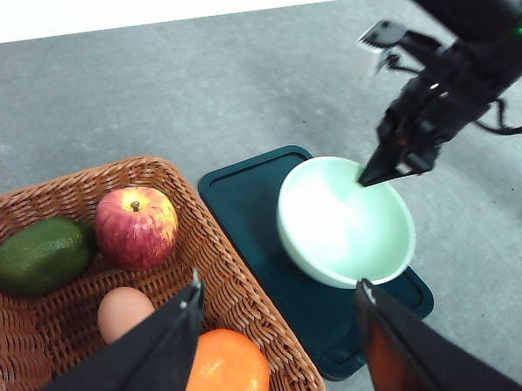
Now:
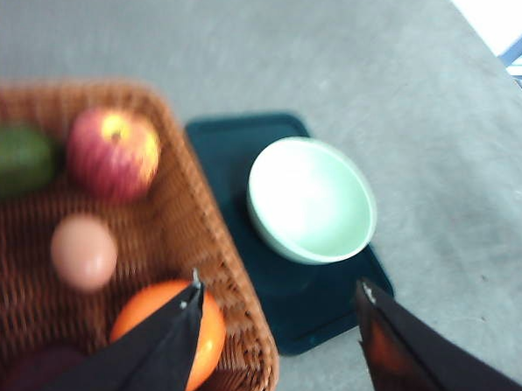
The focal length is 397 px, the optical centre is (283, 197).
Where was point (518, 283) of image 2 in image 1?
out of view
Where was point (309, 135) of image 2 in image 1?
hidden
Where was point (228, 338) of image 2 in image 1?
[273, 374]
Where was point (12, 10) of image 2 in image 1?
[28, 115]
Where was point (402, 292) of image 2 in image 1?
[440, 293]
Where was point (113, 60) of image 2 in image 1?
[124, 138]
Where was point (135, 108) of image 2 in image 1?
[149, 177]
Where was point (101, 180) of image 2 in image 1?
[130, 250]
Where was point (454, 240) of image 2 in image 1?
[484, 229]
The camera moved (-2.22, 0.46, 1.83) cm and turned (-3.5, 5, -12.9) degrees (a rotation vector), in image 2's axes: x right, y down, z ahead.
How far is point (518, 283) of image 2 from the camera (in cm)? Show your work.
Same point in image 1: out of view, so can't triangulate
Depth by eye ≈ 55.7 cm
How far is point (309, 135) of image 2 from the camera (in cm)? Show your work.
Same point in image 1: hidden, so can't triangulate
Depth by eye ≈ 52.0 cm
